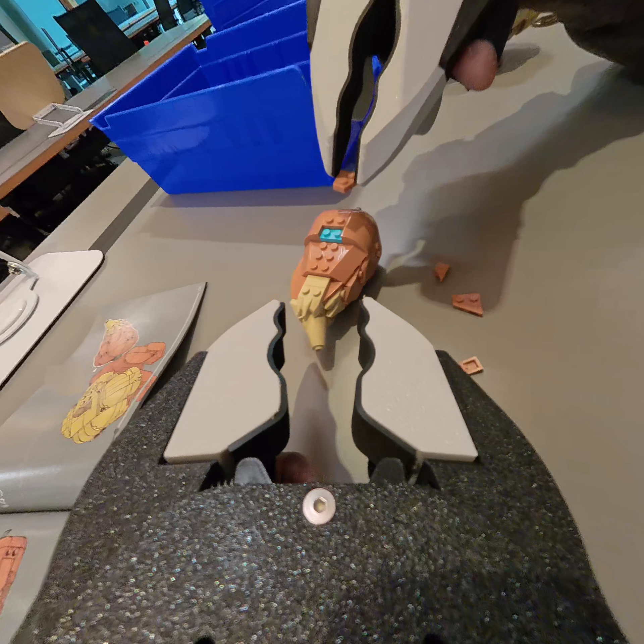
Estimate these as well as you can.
- Estimate the camera's range to the small orange plate at pixel (x=343, y=183). Round it. Tell me briefly.
- 15 cm.
- Which is further off, point (x=368, y=538) or the orange lego model at pixel (x=336, y=257)? Tell me briefly.
- It would be the orange lego model at pixel (x=336, y=257).
- Need depth of point (x=55, y=90) from the camera. Round it. Tell me briefly.
- 138 cm from the camera.
- Determine the distance from the small orange plate at pixel (x=343, y=183) to the orange lego model at pixel (x=336, y=257). Round it. Tell me briefly.
- Close to 4 cm.
- For this image, determine the depth of point (x=598, y=380). Round it. Tell me briefly.
- I'd say 13 cm.
- Along the viewing direction, how far away is point (x=189, y=201)? Round it. Tell me briefly.
- Looks like 36 cm.
